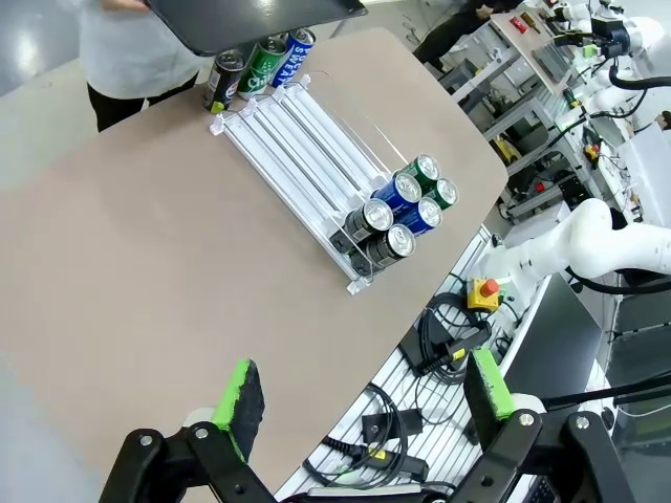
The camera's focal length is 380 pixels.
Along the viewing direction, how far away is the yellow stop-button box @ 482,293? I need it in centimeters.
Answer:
92 cm
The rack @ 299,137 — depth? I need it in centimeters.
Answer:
69 cm
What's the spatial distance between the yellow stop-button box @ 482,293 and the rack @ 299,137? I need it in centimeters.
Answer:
60 cm
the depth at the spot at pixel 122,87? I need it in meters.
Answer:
0.67 m
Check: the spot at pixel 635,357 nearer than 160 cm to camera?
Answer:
no
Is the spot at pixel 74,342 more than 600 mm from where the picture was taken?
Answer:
no
